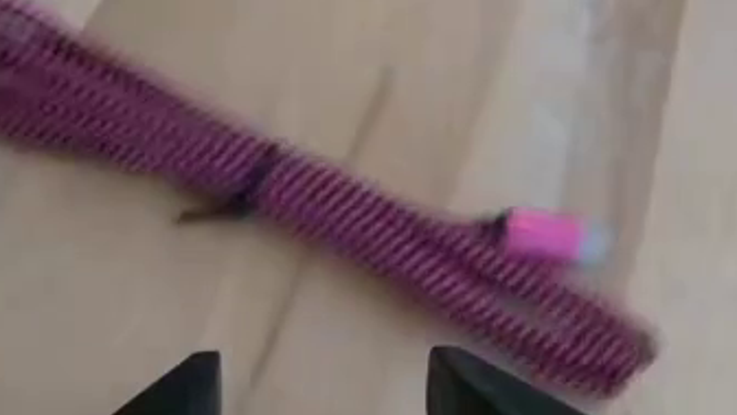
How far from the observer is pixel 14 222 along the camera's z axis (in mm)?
136

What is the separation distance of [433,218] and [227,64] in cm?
6.2

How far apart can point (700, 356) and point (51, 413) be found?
14.4 cm

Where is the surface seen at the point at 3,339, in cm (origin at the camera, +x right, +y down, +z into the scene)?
(-7.0, 2.5, 12.5)

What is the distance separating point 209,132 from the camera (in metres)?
0.143

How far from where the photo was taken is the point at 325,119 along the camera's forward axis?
0.559 ft

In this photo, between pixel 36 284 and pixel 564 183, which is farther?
pixel 564 183

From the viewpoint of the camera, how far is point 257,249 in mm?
151

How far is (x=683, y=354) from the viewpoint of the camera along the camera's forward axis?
0.567 ft

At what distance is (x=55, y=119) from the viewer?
138mm

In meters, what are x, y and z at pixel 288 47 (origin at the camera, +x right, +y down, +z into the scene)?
(-0.020, -0.039, 0.177)

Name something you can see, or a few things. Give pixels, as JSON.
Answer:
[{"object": "coiled cable", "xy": [273, 196]}]

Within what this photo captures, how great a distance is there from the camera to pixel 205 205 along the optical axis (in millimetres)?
151

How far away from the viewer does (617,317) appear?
156mm

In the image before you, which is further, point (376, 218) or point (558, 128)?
point (558, 128)

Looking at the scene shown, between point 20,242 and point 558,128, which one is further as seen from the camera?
point 558,128

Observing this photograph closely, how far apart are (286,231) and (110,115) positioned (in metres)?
0.045

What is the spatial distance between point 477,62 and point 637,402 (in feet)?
0.298
